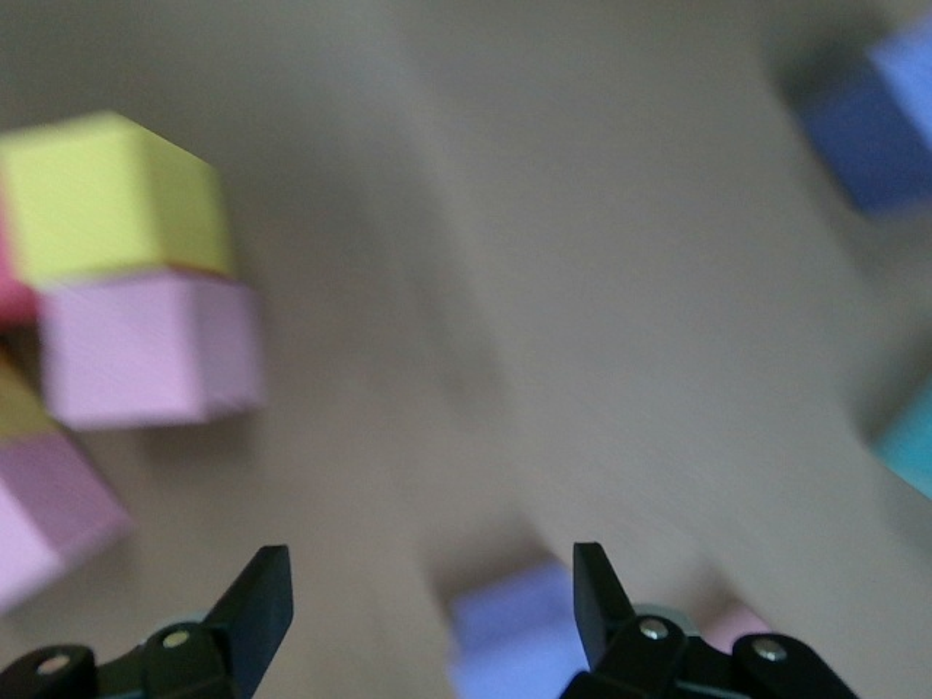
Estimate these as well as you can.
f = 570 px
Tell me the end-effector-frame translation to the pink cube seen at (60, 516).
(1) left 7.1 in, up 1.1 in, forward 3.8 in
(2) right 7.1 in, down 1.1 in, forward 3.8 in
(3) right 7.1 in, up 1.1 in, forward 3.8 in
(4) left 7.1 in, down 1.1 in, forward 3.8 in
(4)
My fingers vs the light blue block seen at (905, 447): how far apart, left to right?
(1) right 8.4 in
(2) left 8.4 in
(1)
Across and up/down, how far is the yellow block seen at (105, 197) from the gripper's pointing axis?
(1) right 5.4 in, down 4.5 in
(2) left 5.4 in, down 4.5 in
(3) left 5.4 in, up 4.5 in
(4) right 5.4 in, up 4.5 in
(3)
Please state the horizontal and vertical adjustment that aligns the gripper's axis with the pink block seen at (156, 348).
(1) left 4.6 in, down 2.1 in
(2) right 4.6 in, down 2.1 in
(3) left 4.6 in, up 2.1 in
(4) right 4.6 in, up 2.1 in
(3)
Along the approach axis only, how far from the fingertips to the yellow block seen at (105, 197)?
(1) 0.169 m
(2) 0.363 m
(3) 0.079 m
(3)
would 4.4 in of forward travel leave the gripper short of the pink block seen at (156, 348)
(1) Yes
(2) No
(2)
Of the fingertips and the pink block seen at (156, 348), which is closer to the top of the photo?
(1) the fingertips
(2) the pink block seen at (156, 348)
(2)
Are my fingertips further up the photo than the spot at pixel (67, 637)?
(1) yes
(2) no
(1)
